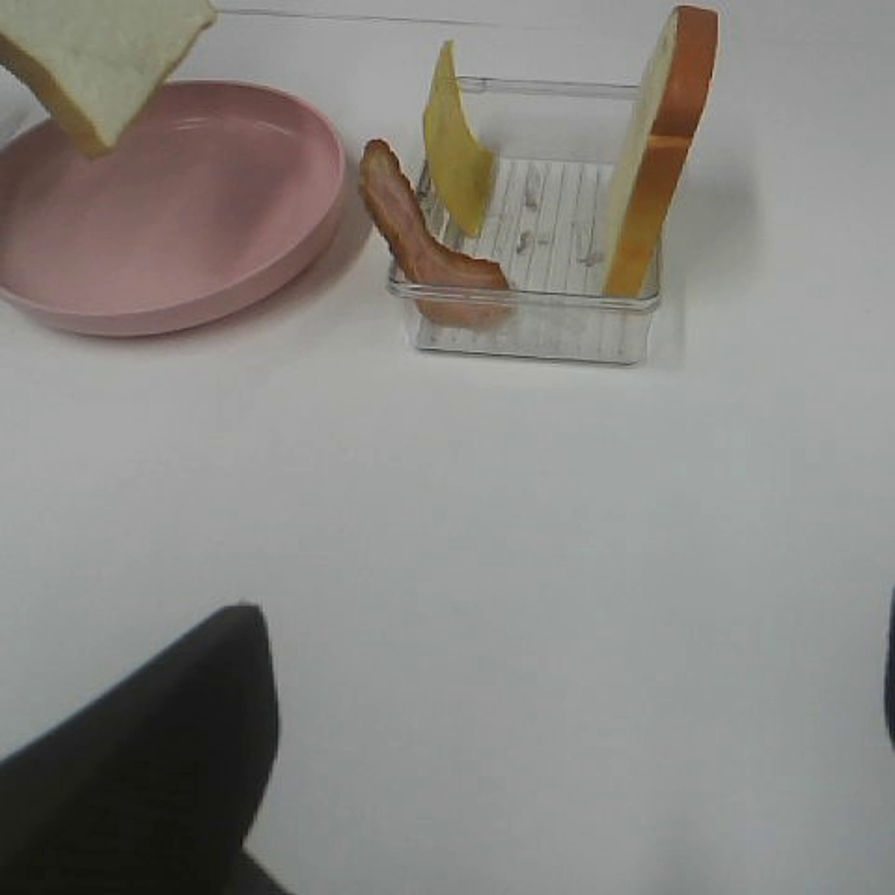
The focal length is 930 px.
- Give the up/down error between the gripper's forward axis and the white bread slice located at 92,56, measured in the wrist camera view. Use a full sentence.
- Viewed through the wrist-mounted camera, the white bread slice located at 92,56 is displaced vertically from the gripper's boresight by 7.1 centimeters up.
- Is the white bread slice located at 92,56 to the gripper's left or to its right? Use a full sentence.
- In this image, the white bread slice located at 92,56 sits on the gripper's left.
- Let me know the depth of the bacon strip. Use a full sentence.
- The distance from the camera to the bacon strip comes out to 45.8 centimeters.
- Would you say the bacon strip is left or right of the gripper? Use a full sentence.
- The lateral correction needed for the bacon strip is to the left.
